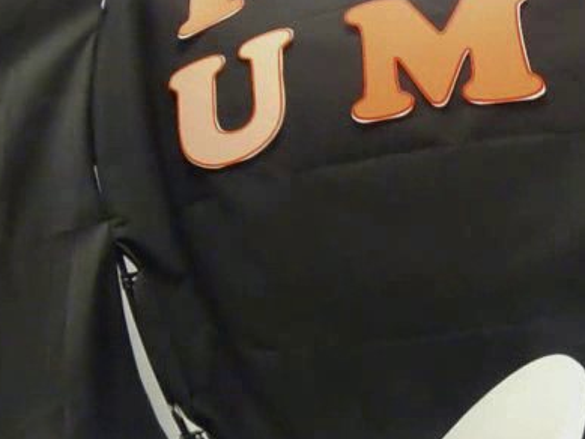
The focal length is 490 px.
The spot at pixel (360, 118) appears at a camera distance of 100 centimetres.
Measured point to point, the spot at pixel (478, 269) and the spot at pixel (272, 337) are 51 centimetres apart.
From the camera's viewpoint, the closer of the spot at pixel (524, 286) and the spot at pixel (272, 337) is the spot at pixel (524, 286).
